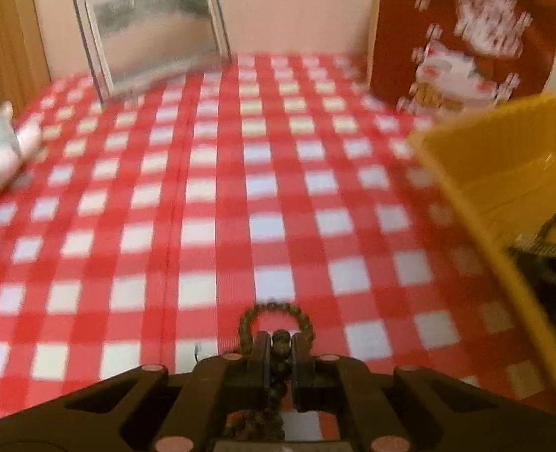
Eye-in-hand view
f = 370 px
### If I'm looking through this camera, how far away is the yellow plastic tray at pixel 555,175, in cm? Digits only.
29.8

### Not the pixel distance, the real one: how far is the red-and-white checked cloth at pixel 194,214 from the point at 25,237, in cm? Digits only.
16.0

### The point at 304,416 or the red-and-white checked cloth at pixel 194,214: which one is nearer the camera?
point at 304,416

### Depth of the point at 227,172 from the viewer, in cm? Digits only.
33.8

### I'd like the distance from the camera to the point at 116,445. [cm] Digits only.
5.4

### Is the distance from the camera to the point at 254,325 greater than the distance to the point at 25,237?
nope

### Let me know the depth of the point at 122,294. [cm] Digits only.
23.8

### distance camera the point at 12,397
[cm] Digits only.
17.3

